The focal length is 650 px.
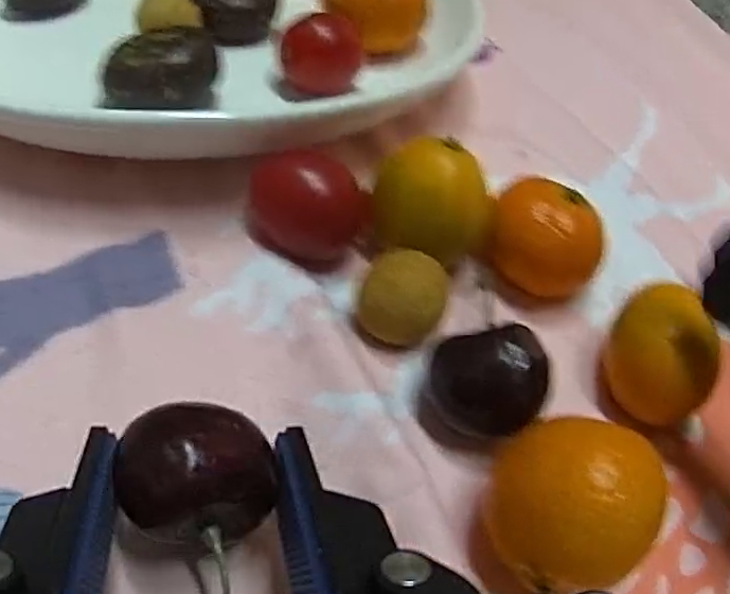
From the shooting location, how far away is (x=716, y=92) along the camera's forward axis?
0.334 meters

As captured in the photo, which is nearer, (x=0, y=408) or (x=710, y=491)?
(x=0, y=408)

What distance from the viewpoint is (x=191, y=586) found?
12.0 cm

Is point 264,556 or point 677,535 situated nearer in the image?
point 264,556

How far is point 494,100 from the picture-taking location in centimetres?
27.1

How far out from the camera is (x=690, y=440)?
171mm

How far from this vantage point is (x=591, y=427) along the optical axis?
12.7 centimetres

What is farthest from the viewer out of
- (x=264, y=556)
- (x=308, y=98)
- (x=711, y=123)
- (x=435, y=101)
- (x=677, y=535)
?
(x=711, y=123)

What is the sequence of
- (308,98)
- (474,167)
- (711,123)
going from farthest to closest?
(711,123) > (308,98) > (474,167)

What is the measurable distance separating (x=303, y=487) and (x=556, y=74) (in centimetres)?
26.2

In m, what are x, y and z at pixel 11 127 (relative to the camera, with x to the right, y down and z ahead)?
(-0.099, -0.049, 0.161)

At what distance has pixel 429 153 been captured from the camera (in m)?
0.178

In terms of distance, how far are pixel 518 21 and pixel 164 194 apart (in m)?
0.240

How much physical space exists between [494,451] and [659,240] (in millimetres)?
122

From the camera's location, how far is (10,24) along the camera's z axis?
236mm

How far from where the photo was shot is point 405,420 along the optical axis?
6.19 inches

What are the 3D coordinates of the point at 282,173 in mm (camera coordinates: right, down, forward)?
(-22, -33, 171)

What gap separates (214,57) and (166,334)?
10.3 centimetres

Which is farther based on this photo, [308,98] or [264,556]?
[308,98]

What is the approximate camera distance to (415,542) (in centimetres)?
13.7

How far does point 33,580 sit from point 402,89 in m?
0.164

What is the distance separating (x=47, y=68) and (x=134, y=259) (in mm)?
107

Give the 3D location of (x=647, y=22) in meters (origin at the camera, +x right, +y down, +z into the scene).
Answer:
(0.197, -0.172, 0.375)
